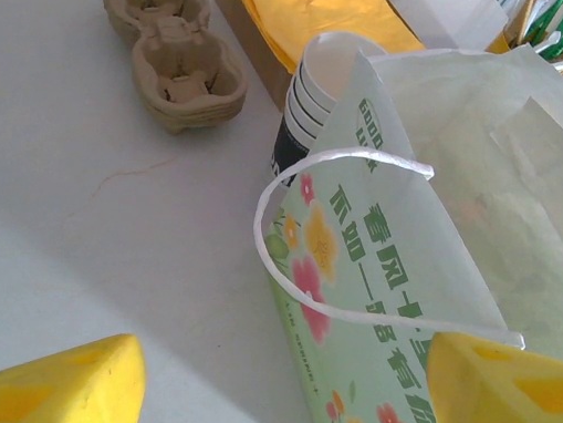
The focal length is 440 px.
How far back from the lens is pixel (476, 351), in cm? about 8.1 cm
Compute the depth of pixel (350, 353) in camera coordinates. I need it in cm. about 27.4 cm
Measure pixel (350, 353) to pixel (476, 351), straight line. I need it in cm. about 20.3 cm
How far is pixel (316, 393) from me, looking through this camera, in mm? about 354 mm
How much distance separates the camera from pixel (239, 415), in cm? about 36.2 cm
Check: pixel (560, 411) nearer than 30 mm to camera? no
